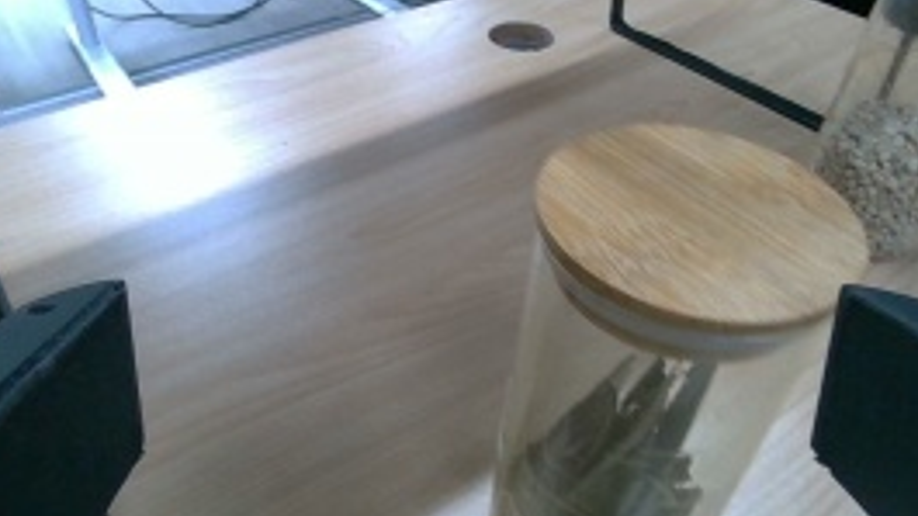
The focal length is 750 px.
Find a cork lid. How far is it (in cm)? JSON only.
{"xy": [701, 233], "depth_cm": 15.0}
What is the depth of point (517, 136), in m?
0.458
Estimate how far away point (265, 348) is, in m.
0.331
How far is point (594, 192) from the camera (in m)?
0.160
